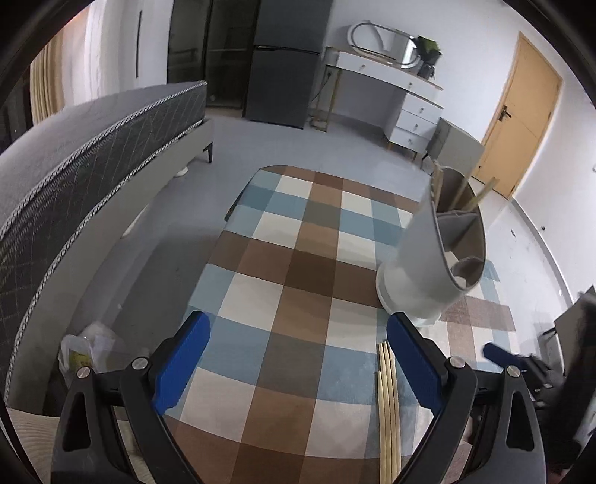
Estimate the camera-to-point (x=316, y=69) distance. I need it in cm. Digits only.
122.7
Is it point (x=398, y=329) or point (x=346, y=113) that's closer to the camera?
point (x=398, y=329)
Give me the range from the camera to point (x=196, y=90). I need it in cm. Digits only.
70.0
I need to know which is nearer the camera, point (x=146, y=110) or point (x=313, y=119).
point (x=146, y=110)
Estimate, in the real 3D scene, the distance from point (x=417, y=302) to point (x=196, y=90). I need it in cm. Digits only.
102.5
